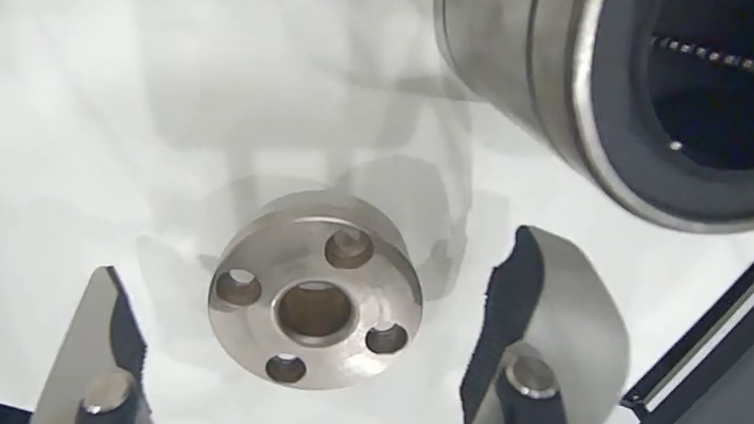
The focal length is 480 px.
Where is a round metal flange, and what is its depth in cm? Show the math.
Pixel: (314, 307)
Edges: (247, 225), (388, 366)
Apparent span = √((388 - 247)² + (366 - 225)²) = 199 px
Physical span ≈ 5.1 cm
Distance = focal length × physical span / apparent span = 480 × 5.1 / 199 = 12.3 cm
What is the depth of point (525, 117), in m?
0.069
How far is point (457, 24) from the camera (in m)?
0.090
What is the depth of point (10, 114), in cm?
12.1
